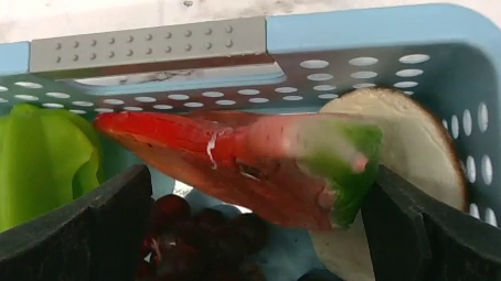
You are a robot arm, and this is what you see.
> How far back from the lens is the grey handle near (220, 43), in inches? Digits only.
4.9
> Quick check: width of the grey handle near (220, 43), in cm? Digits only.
1.3
